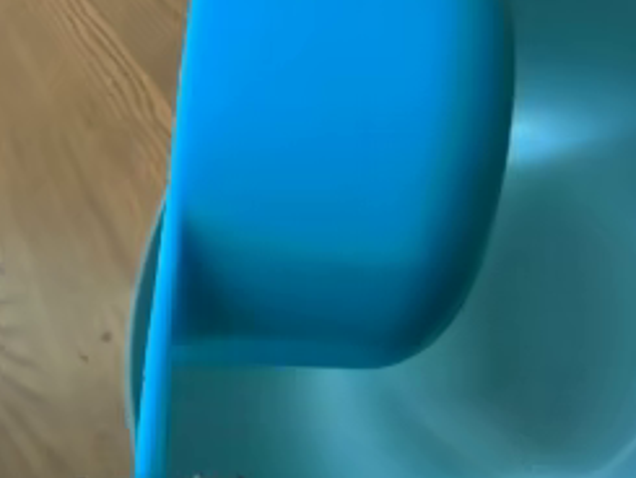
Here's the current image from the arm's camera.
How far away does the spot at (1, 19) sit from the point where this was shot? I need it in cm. 71.7 centimeters
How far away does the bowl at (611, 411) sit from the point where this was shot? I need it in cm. 23.3 centimeters
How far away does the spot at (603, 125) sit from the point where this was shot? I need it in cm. 23.2 centimeters
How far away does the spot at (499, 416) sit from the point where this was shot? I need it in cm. 25.1 centimeters
